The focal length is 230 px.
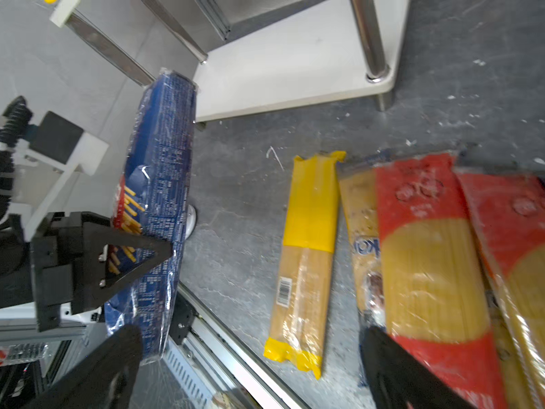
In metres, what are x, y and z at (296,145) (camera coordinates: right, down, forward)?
(0.043, -0.108, 0.454)

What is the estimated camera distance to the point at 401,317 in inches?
9.78

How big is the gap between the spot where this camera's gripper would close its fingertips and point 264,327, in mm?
315

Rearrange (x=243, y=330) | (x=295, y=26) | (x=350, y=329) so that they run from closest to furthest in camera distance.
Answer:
1. (x=350, y=329)
2. (x=243, y=330)
3. (x=295, y=26)

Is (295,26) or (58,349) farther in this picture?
(58,349)

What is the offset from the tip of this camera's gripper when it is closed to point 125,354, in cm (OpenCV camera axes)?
(-4.3, 0.0, -1.6)

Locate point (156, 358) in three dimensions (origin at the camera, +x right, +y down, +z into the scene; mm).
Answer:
(-119, 147, 223)

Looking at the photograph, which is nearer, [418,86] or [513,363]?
[513,363]

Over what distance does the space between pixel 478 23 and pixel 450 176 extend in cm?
25.1

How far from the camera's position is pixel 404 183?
28.4 centimetres

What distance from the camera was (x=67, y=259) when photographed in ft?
0.54

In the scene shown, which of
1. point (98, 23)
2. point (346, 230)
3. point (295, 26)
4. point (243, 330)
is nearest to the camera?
point (346, 230)

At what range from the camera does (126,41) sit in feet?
1.91

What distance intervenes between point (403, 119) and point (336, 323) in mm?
299

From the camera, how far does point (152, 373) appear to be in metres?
0.46

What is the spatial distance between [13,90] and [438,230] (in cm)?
79.4

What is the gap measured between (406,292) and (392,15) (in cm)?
36.0

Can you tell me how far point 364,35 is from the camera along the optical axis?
28.2 centimetres

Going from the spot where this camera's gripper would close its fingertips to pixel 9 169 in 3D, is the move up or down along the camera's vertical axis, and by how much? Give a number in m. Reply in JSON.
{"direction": "up", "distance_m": 0.075}

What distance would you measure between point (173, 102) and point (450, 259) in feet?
1.01

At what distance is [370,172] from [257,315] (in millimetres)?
276

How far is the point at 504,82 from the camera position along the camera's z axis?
31.9cm

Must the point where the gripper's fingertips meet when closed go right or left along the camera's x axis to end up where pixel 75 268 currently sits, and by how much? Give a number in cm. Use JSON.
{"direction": "left", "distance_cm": 14.7}

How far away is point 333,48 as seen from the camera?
390 millimetres

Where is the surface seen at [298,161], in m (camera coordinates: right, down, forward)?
(0.043, -0.072, 0.414)

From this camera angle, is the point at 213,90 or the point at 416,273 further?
the point at 213,90

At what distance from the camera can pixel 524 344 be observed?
213 millimetres
